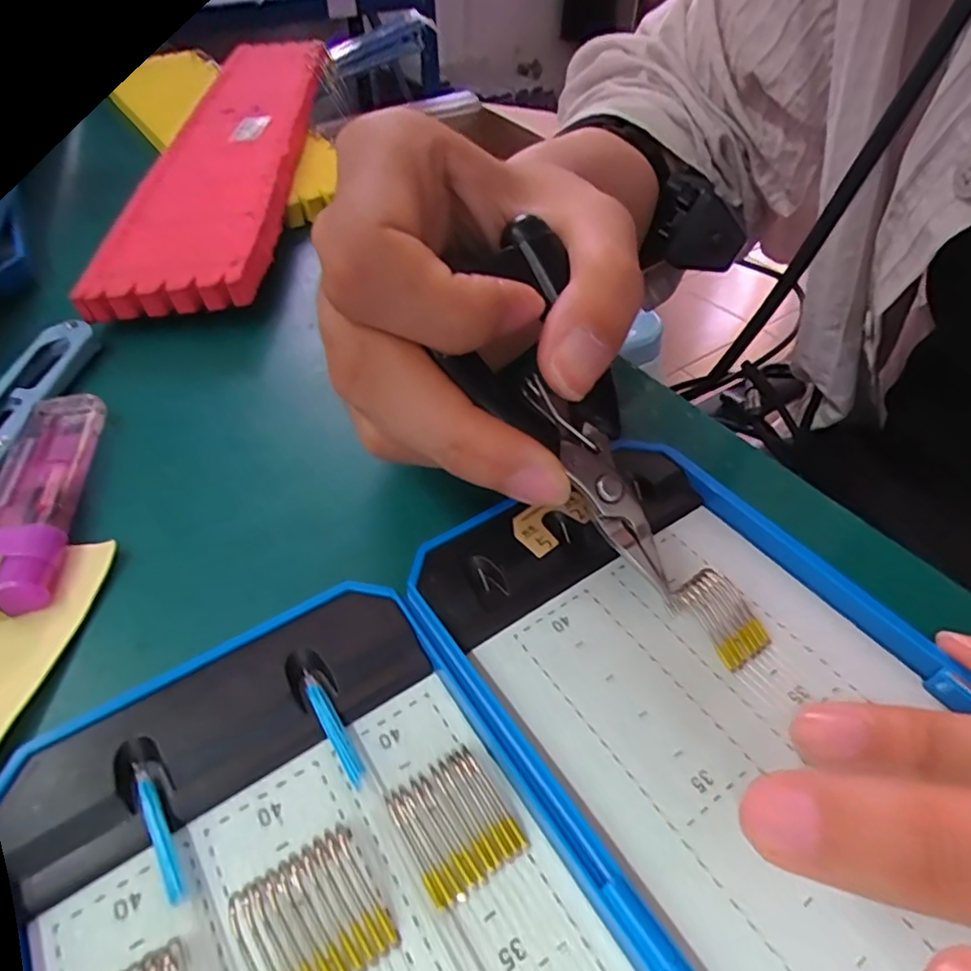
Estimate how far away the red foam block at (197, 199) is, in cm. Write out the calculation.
Edge pixels: (317, 41), (138, 319)
Real span ≈ 18.0 cm
Apparent span = √((317 − 138)² + (319 − 41)²) = 331 px
Focal length ≈ 600 px
Distance from the camera = focal length × real span / apparent span = 600 × 18.0 / 331 = 32.6 cm
